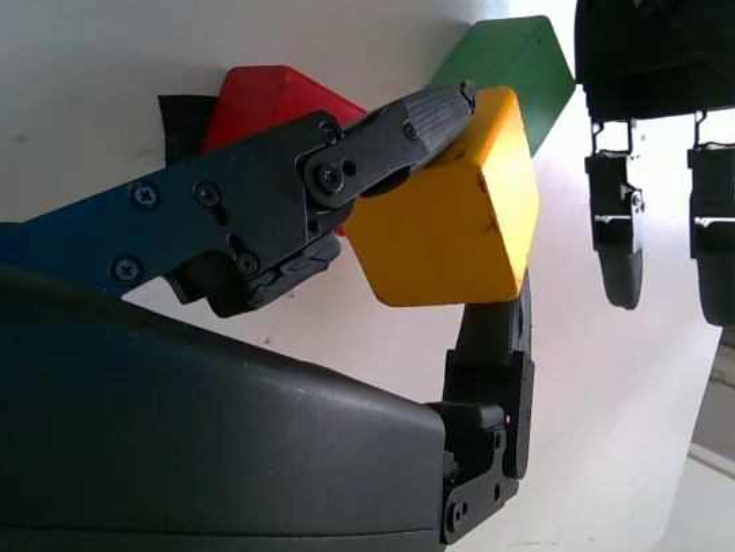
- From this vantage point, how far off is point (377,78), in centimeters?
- Point (377,78) lies at roughly 24.0 cm from the camera.
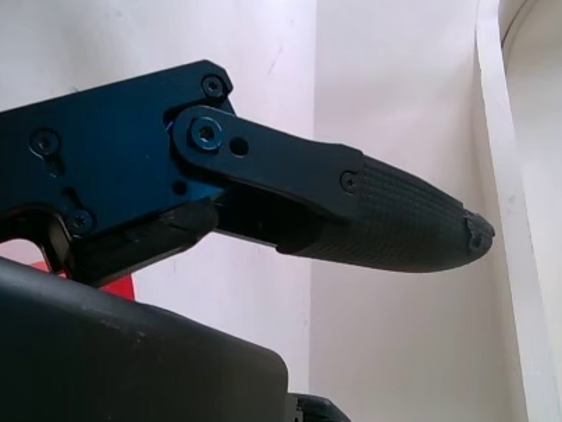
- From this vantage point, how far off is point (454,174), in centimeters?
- Point (454,174) lies at roughly 77.8 cm from the camera.
